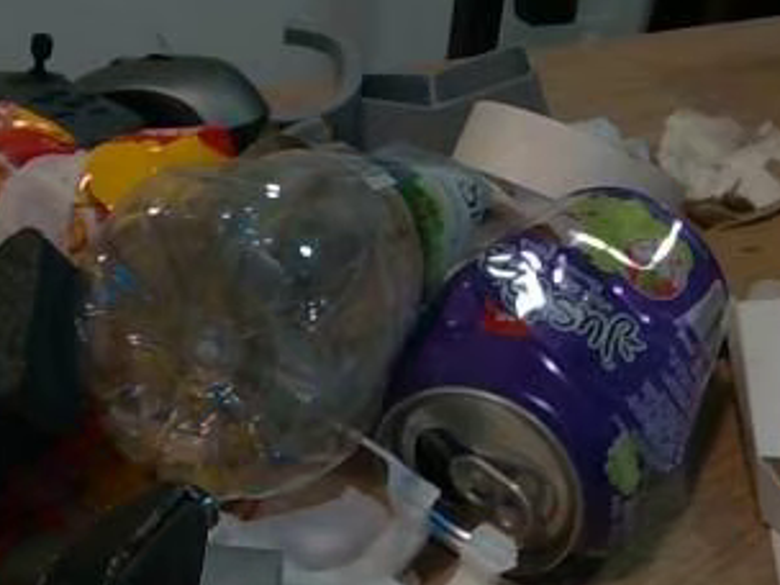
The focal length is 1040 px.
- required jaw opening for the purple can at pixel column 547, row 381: 7.0 centimeters
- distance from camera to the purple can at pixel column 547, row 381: 22.7 centimeters
